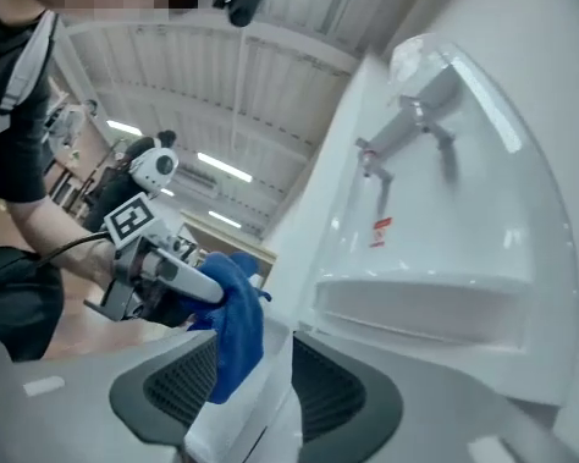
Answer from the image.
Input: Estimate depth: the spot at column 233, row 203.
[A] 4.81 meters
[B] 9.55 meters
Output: [A] 4.81 meters
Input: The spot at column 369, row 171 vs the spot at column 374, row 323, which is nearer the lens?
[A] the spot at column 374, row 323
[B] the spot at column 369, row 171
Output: [A] the spot at column 374, row 323
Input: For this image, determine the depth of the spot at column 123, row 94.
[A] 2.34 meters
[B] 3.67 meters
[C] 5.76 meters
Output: [A] 2.34 meters
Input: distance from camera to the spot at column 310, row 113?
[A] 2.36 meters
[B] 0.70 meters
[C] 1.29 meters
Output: [A] 2.36 meters
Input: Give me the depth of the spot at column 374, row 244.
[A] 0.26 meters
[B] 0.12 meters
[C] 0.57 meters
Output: [A] 0.26 meters
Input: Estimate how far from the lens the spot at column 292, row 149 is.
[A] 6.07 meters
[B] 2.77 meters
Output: [B] 2.77 meters
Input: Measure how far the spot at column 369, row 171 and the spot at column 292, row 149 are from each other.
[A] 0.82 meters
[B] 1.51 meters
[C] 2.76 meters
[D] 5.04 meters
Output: [C] 2.76 meters
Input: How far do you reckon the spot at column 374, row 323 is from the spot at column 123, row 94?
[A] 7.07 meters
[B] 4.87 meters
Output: [B] 4.87 meters
